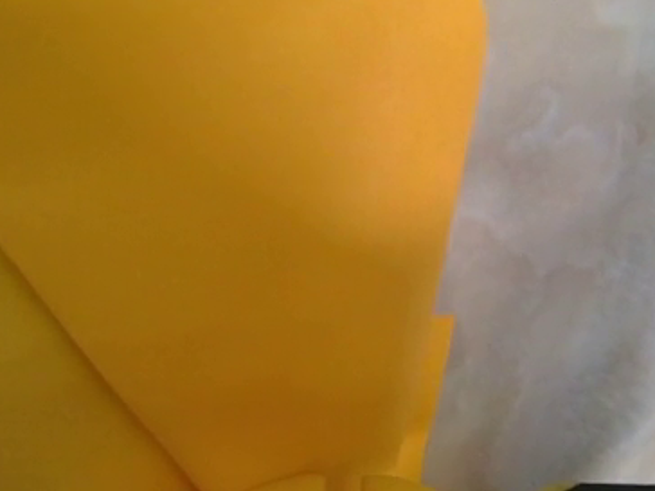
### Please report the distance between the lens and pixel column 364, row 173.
82 mm

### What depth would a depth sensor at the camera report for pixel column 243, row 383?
80 mm

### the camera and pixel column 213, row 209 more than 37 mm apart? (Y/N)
Y

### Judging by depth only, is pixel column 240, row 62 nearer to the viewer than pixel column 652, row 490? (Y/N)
Y

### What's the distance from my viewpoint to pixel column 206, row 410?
78 mm

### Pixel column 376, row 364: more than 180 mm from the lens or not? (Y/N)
N

